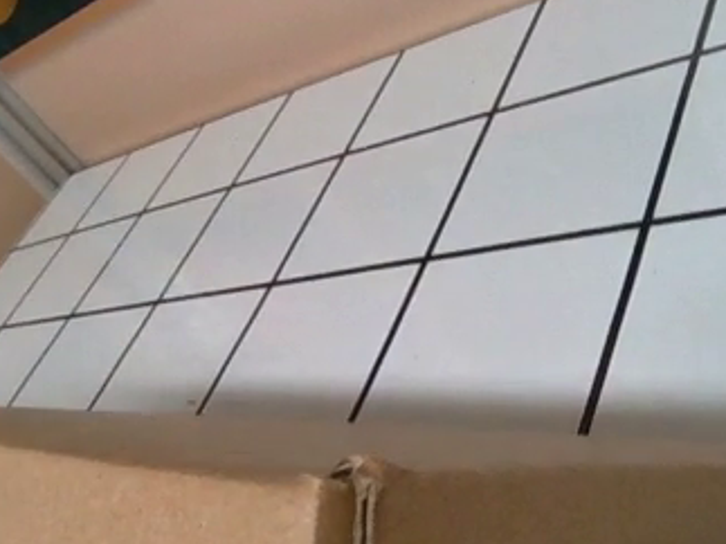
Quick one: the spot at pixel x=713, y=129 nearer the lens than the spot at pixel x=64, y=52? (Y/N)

Y

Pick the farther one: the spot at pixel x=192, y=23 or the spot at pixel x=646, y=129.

the spot at pixel x=192, y=23

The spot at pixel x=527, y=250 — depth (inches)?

14.3 inches

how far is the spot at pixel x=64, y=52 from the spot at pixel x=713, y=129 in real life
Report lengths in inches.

23.1 inches

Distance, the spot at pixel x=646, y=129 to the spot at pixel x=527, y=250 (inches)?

2.8 inches

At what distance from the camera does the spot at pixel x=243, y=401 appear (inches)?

15.8 inches

